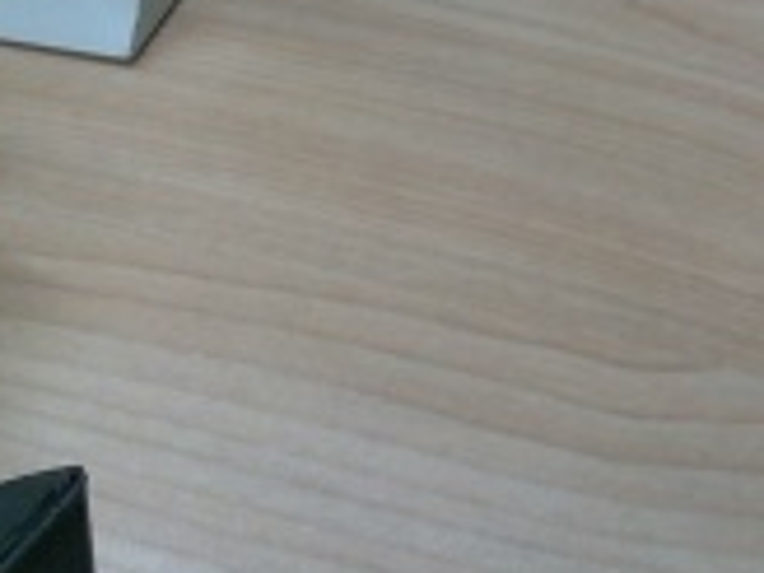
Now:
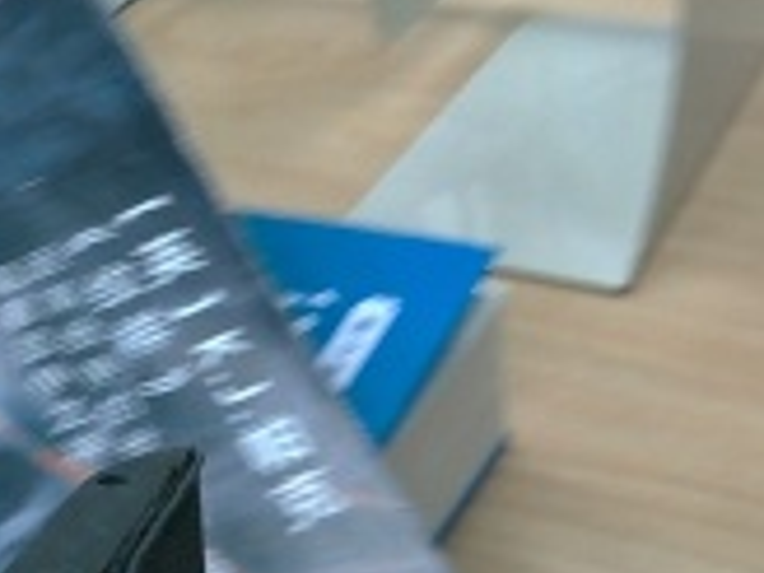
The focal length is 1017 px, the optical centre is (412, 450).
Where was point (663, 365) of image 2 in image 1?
[158, 140]
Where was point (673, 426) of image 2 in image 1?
[157, 206]
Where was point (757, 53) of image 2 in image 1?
out of view
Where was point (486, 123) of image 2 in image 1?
out of view
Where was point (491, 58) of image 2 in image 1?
out of view
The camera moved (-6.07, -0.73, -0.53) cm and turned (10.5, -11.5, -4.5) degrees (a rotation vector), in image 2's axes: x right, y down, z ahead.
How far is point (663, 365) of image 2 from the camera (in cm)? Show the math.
Match in image 1: (158, 140)
Lens distortion: small
Corrected for the turn = (158, 140) rotated by (-10.5, 11.5, 4.5) degrees = (389, 331)
Shift in x = 389 − 663 = -274 px
Pixels from centre = 389 − 412 = -23 px
Depth = (focal length × move right − pixels from centre × move ahead) / shift = (1017 × (-6.07) − (-23) × (-0.53)) / (-274) = (-6173.19 − 12.19) / (-274) = -6185.38 / (-274) = 22.6 cm
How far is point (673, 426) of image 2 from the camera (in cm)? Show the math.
Match in image 1: (157, 206)
Lens distortion: small
Corrected for the turn = (157, 206) rotated by (-10.5, 11.5, 4.5) degrees = (382, 391)
Shift in x = 382 − 673 = -291 px
Pixels from centre = 382 − 412 = -30 px
Depth = (focal length × move right − pixels from centre × move ahead) / shift = (1017 × (-6.07) − (-30) × (-0.53)) / (-291) = (-6173.19 − 15.9) / (-291) = -6189.09 / (-291) = 21.3 cm
